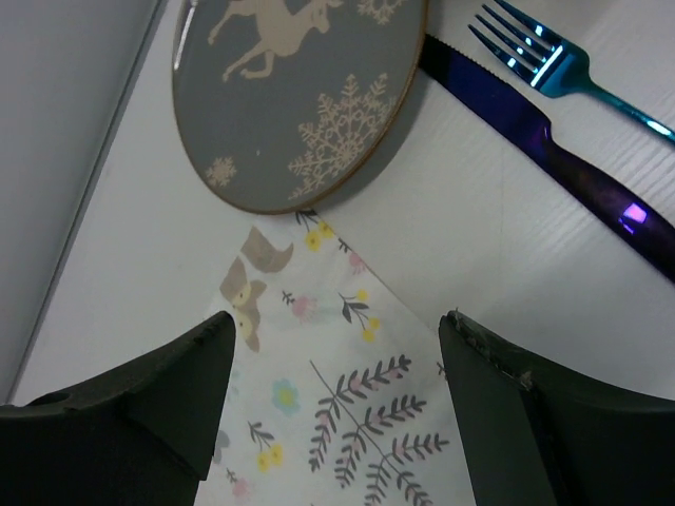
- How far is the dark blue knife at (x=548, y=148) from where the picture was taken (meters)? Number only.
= 0.195
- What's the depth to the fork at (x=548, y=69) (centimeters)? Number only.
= 19.3
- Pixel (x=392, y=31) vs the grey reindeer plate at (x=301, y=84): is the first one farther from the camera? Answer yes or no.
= No.
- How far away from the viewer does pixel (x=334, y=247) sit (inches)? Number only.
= 10.5
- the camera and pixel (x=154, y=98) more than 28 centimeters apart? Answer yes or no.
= Yes.
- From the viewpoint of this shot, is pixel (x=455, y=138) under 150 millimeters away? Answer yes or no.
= No.
